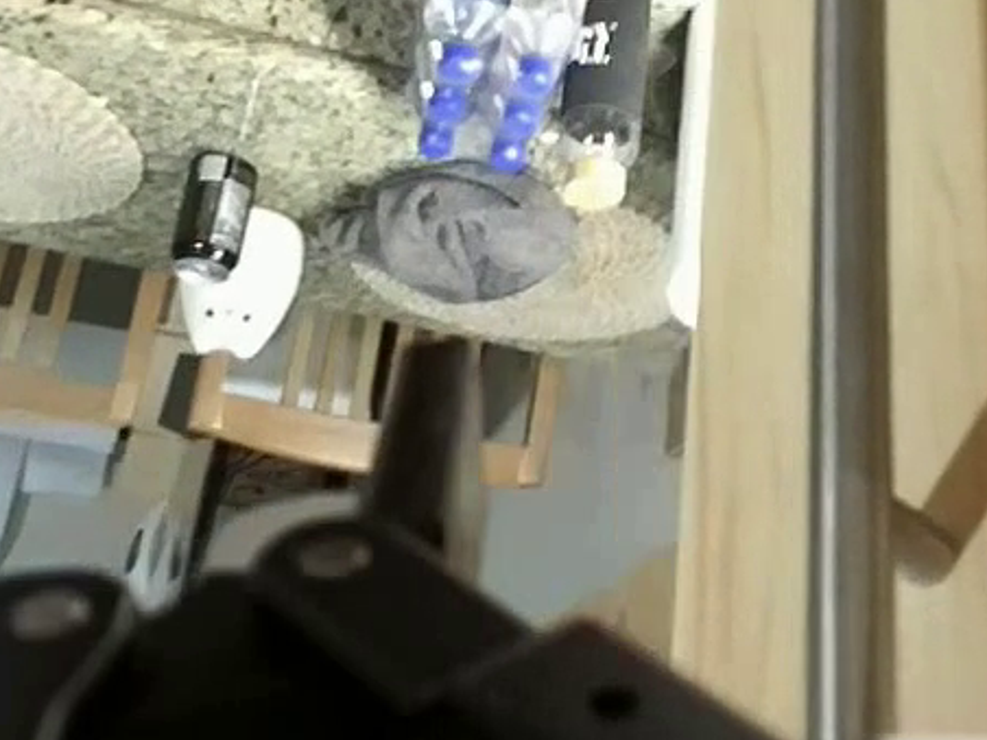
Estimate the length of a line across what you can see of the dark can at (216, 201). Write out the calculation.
True size: about 12.2 cm
Edges: (198, 274), (228, 154)
Size in the image = sqrt((228 - 198)^2 + (274 - 154)^2) = 124 px
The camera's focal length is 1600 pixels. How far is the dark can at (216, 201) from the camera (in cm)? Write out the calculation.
Depth = focal length * true size / size in the image = 1600 * 12.2 / 124 = 157.4 cm
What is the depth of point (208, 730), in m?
0.11
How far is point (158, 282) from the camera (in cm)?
202.3
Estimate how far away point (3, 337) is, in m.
2.09
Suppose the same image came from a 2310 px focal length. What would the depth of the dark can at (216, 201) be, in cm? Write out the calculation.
Depth = focal length * true size / size in the image = 2310 * 12.2 / 124 = 227.3 cm
